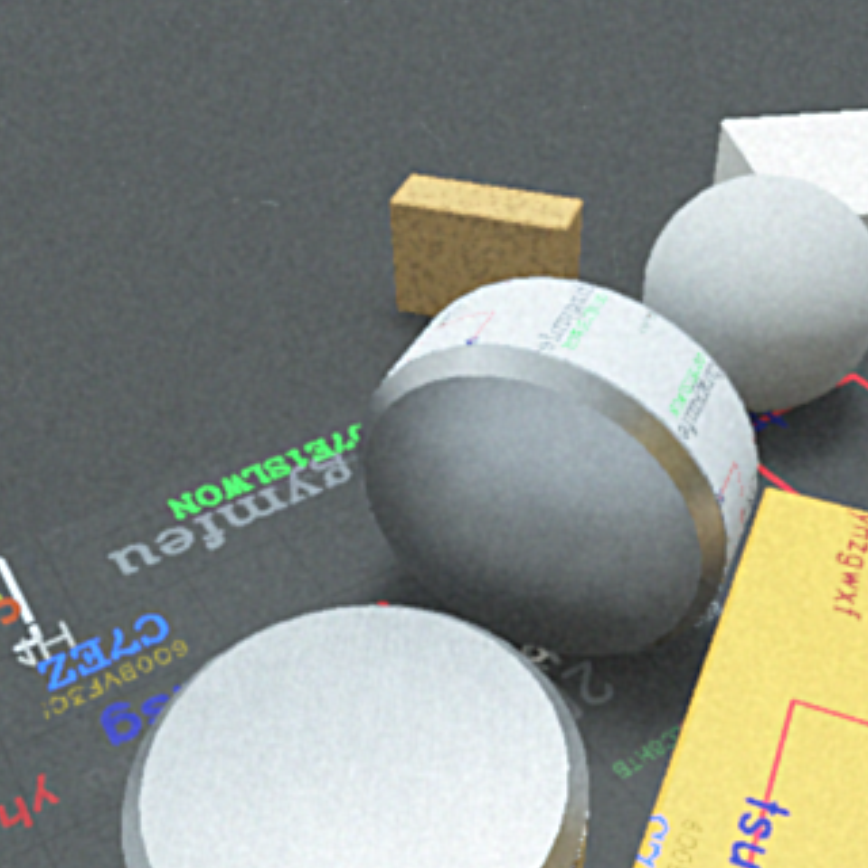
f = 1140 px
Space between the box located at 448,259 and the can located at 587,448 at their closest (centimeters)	9 centimetres
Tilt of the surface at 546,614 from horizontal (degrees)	90°
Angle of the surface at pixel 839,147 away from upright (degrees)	90°
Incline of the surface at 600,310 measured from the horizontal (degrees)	9°
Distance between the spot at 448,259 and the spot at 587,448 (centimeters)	16 centimetres
